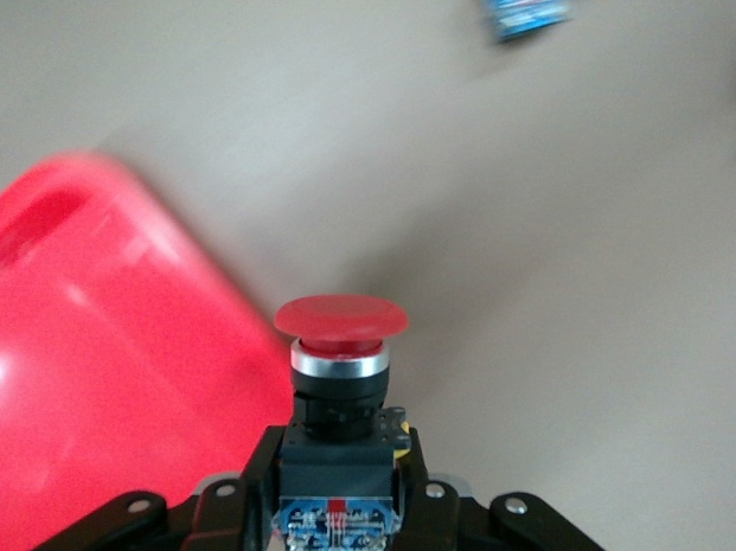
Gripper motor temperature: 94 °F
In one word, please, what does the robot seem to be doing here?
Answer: Grasping
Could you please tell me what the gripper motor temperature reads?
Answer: 94 °F
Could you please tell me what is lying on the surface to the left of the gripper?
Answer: A shiny pinkish-red plastic object, which looks like a tray or bin, is to the left of the gripper.
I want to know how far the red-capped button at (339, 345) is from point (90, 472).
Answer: 28.9 centimetres
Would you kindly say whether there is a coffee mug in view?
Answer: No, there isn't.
